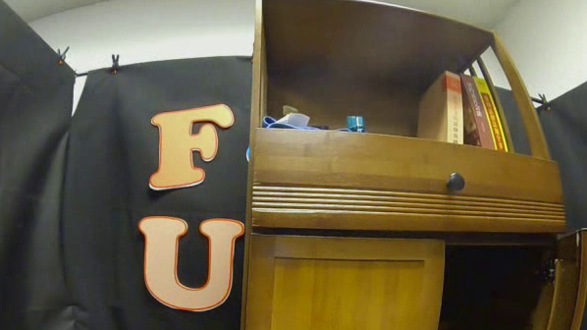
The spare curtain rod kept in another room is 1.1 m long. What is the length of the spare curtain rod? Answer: 1.1 m
Quick check: how far is point (421, 118) from the point at pixel (395, 258)? [cm] Round it. Answer: about 56 cm
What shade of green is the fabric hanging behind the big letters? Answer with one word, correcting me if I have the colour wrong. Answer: Black
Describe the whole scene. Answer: A wooden cabinet with an open shelf, a drawer and a lower section stands in front of dark fabric hung like a curtain. Some books and a few small items sit on the shelf. Two large decorative letters are attached to the fabric on the left.
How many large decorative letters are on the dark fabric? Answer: There are two large letters on the fabric.
